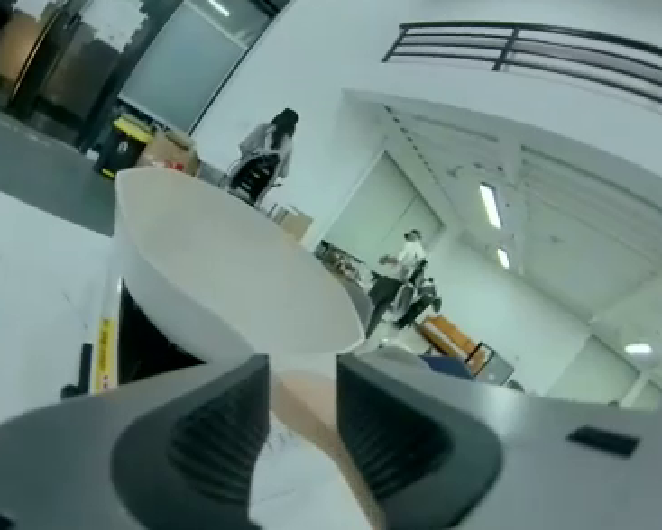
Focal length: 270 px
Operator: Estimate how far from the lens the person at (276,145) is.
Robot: The depth is 1.88 metres.
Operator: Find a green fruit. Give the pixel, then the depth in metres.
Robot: I'd need a view that shows the green fruit, and this one doesn't.
